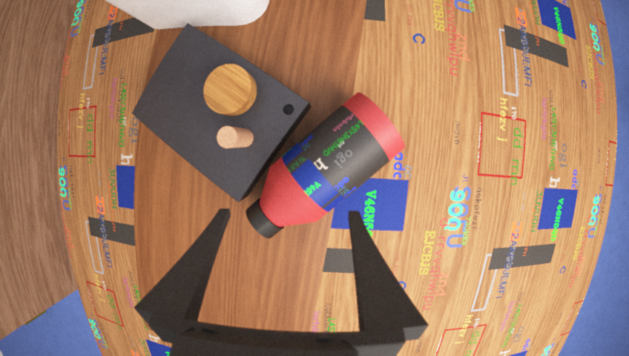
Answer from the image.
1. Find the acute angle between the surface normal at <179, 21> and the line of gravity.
90°
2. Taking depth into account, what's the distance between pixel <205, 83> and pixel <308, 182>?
11 cm
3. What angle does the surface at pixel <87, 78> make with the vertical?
90°
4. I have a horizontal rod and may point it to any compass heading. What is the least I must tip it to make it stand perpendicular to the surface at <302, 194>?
85°
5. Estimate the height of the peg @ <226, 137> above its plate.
4 cm
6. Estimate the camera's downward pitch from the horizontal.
82°
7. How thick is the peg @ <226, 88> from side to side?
4 cm
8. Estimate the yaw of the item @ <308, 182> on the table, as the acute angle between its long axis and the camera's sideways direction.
41°
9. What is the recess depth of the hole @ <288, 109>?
1 cm
